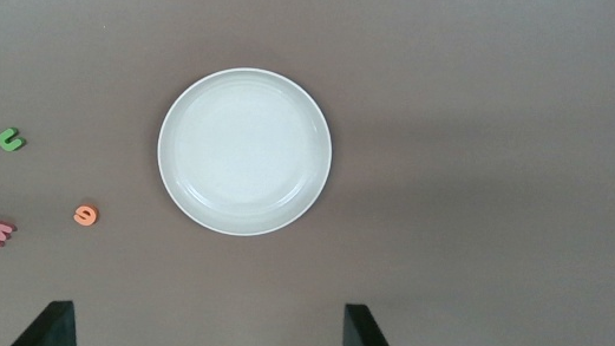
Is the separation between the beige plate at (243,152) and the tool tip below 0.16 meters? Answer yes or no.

no

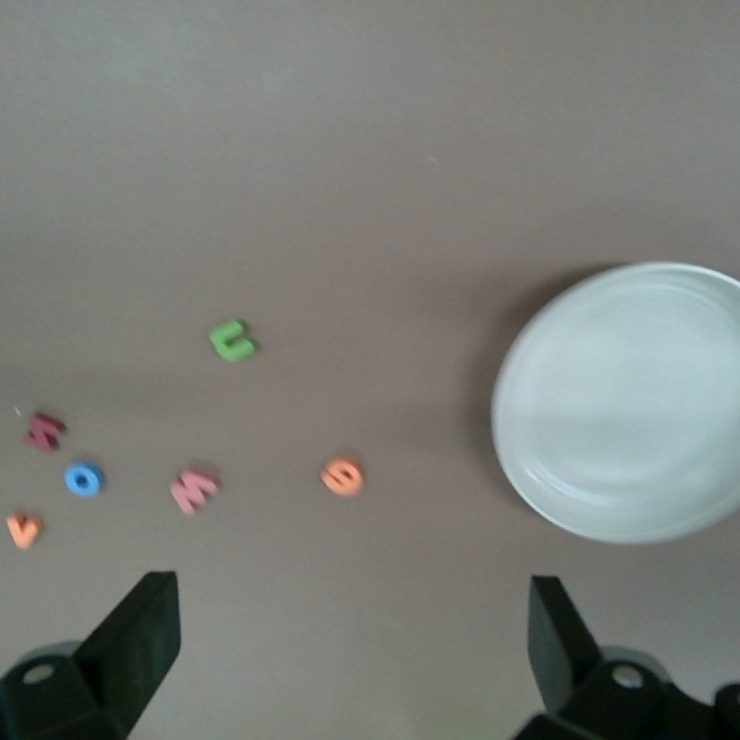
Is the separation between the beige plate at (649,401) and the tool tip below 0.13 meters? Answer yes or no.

no

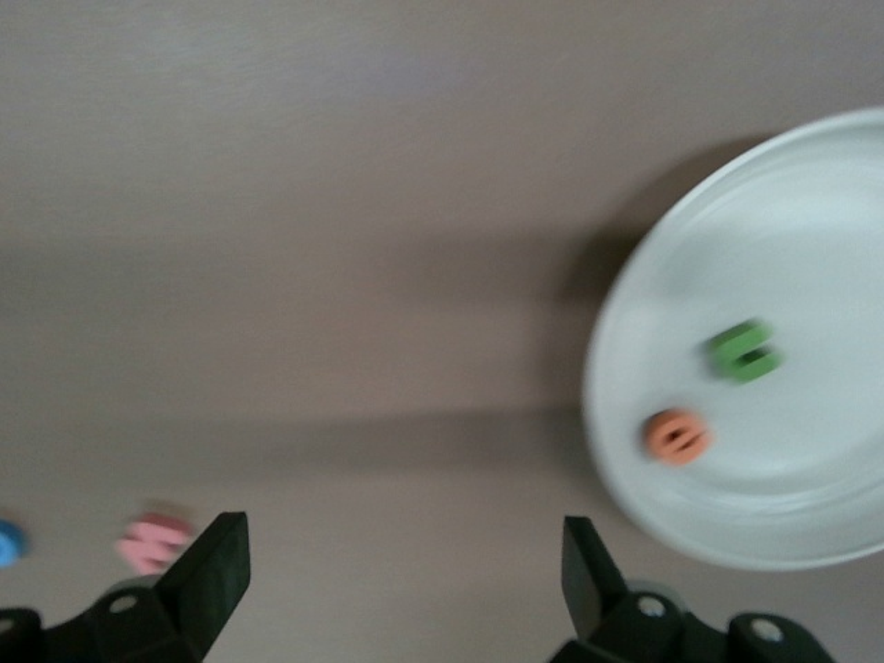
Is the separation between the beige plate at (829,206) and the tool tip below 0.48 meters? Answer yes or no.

yes

